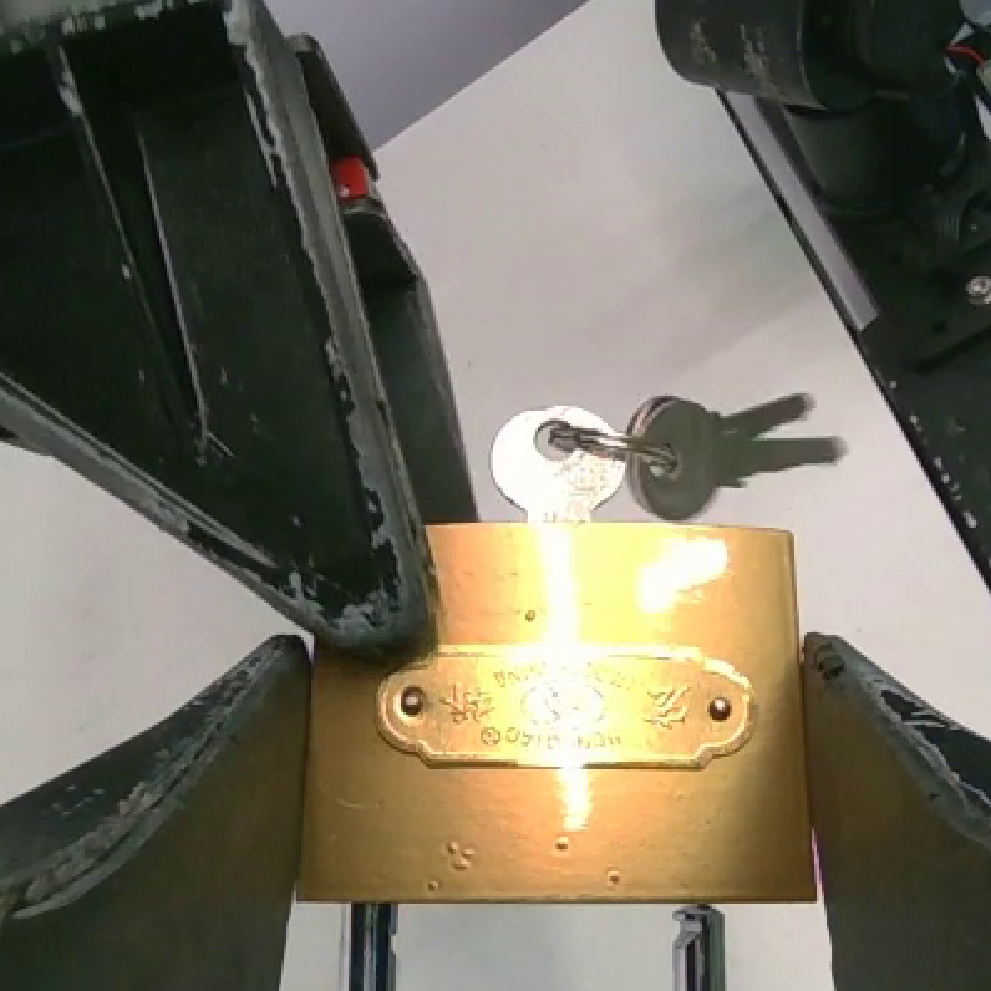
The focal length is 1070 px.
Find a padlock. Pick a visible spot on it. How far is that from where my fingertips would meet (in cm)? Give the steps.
Where the fingertips would meet: at (562, 664), depth ≈ 14.9 cm
Padlock: at (556, 763), depth ≈ 13.6 cm
Forward = object depth - fingertip depth = 13.6 - 14.9 = -1.3 cm
Right of the fingertips ≈ -0.1 cm
Down from the fingertips ≈ 1.1 cm
Straight-line distance = √(forward² + right² + down²) = √((-1.3)² + (-0.1)² + 1.1²) = 1.7 cm
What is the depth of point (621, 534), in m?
0.144
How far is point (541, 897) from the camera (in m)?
0.133
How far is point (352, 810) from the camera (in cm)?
13.5
